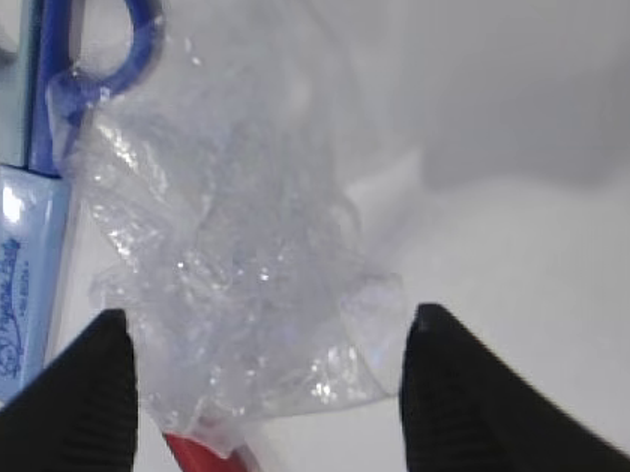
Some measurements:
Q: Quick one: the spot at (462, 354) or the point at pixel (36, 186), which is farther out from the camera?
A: The point at pixel (36, 186).
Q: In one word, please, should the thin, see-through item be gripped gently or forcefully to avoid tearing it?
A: Gently
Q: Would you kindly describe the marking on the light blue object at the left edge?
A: Dark printed writing
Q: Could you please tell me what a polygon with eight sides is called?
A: An octagon
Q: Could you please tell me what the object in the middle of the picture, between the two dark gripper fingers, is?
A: It is a crumpled, see-through plastic bag or wrapper.
